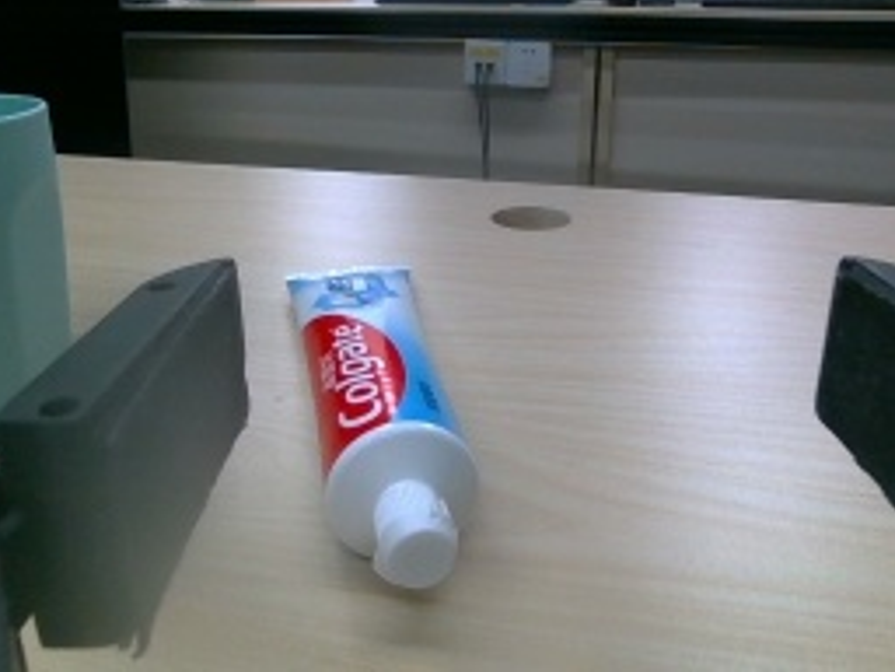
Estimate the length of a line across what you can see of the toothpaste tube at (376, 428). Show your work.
Actual size ≈ 3.4 cm
Edges: (320, 438), (451, 416)
Apparent size = √((451 − 320)² + (438 − 416)²) = 133 px
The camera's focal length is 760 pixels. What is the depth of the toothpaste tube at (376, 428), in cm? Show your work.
Depth = focal length × actual size ÷ apparent size = 760 × 3.4 ÷ 133 = 19.4 cm
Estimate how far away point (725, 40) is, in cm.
107.5
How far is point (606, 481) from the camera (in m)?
0.22
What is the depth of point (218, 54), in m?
1.61
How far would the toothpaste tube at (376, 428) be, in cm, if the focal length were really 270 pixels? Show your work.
Depth = focal length × actual size ÷ apparent size = 270 × 3.4 ÷ 133 = 6.9 cm
